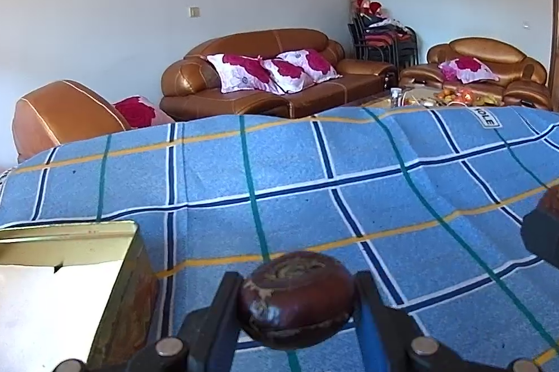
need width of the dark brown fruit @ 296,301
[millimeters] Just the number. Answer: 36
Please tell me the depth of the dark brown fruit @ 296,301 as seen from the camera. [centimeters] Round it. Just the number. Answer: 10
